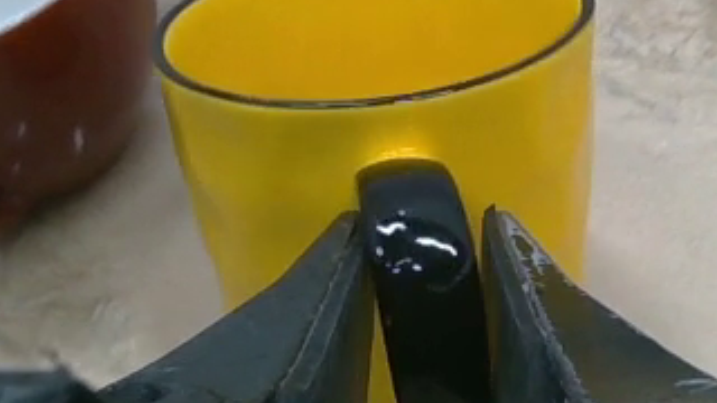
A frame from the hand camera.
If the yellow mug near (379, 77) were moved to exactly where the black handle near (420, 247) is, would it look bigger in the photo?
yes
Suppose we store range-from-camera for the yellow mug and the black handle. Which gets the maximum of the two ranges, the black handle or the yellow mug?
the yellow mug
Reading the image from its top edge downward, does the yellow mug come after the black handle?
no
